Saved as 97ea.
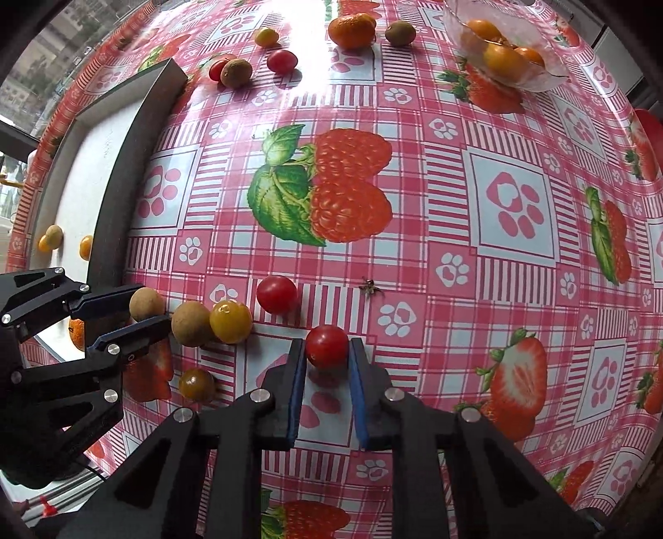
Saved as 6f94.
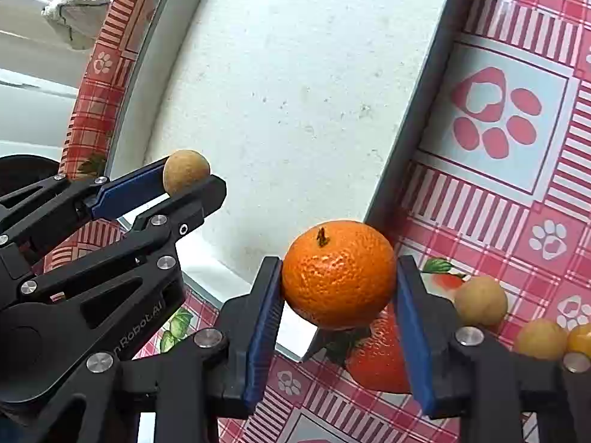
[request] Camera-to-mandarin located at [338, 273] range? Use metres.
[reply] The depth is 0.102 m.
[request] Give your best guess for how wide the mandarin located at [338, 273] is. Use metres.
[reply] Around 0.035 m, I'd say.
